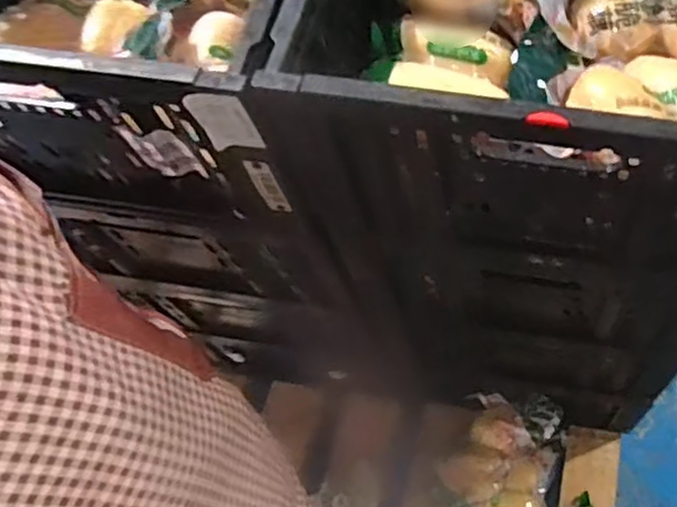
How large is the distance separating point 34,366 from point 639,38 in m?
0.51

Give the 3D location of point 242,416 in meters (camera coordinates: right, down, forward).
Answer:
(-0.067, 0.125, 0.552)

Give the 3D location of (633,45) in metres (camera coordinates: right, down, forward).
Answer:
(0.257, -0.182, 0.566)

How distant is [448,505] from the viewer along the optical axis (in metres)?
1.11

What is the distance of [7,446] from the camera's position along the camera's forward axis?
0.36 metres

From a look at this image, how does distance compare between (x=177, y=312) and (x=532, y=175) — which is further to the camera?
(x=177, y=312)

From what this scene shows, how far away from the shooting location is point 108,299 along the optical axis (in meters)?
0.46

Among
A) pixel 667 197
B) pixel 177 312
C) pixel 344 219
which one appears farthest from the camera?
pixel 177 312

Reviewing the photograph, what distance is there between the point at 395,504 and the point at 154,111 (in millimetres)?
822

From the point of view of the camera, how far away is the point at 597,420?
3.756ft

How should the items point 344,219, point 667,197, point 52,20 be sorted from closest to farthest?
point 667,197 → point 344,219 → point 52,20

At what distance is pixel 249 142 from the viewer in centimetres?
53.8

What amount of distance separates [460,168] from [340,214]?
0.13m

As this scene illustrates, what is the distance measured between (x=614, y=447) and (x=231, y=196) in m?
0.85

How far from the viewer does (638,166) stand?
465mm

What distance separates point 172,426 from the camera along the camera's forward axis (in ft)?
1.48

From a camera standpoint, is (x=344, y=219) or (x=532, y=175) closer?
(x=532, y=175)

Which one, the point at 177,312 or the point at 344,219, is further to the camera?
the point at 177,312

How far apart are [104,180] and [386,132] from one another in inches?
12.03

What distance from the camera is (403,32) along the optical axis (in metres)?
0.58

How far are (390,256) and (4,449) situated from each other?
1.276 ft

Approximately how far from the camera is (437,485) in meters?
1.13

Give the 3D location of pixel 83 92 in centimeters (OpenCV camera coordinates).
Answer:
(-17.1, -11.4, 54.4)
